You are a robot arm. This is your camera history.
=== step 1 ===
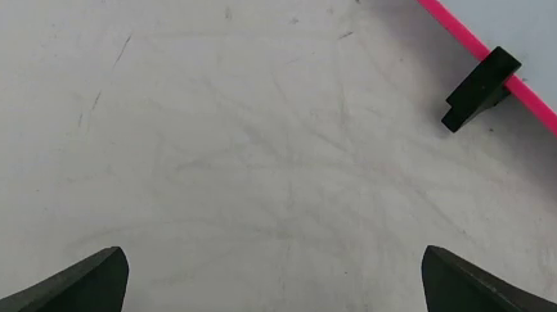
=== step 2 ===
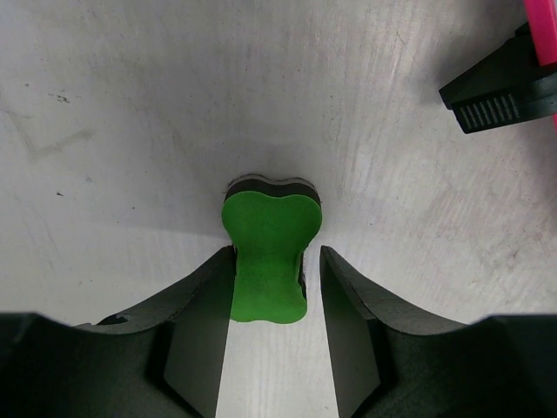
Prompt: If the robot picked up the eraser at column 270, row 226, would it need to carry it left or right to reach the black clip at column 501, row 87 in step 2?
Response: Right.

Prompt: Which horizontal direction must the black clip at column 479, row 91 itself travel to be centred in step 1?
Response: Left.

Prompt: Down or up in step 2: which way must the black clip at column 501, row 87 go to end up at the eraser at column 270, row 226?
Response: Down.

